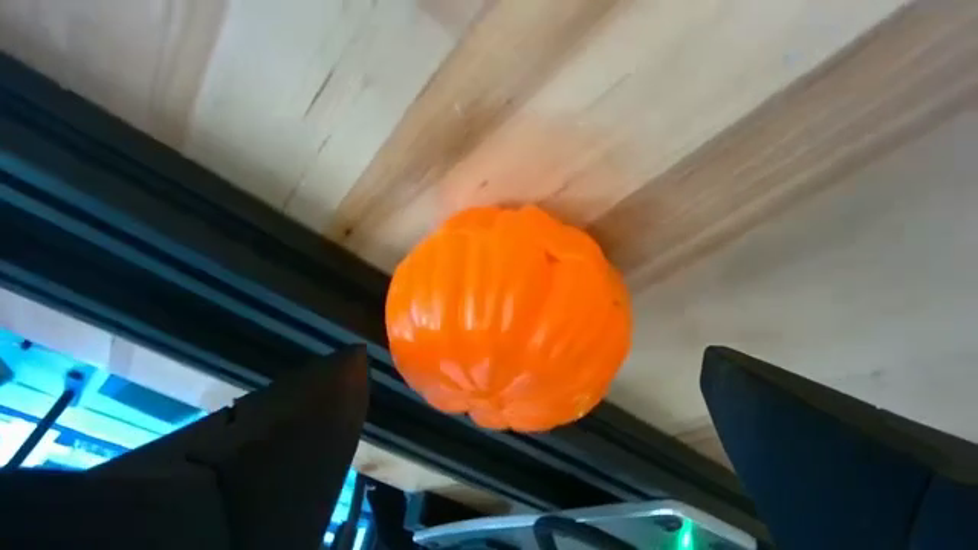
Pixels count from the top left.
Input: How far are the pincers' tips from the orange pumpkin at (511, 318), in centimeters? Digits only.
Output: 2.5
